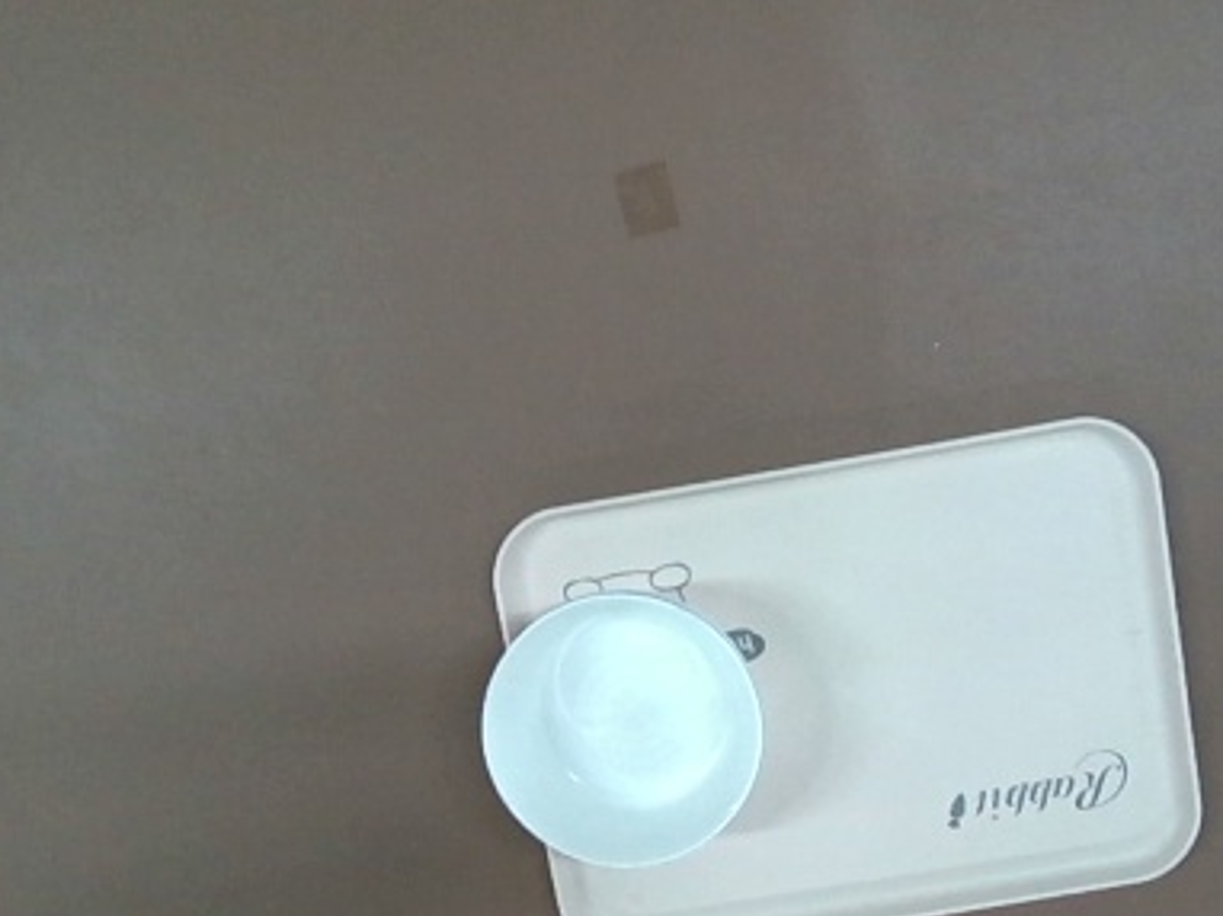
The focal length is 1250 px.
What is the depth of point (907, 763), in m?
0.582
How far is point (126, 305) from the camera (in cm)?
56.3
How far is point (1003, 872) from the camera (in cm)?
58.8
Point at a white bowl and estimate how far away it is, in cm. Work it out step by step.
Location: (622, 719)
Edge pixels: (485, 730), (760, 730)
Size in pixels = 760 - 485 = 275 px
Actual size ≈ 11.8 cm
Depth = focal length * actual size / size in pixels = 1250 * 11.8 / 275 = 53.6 cm
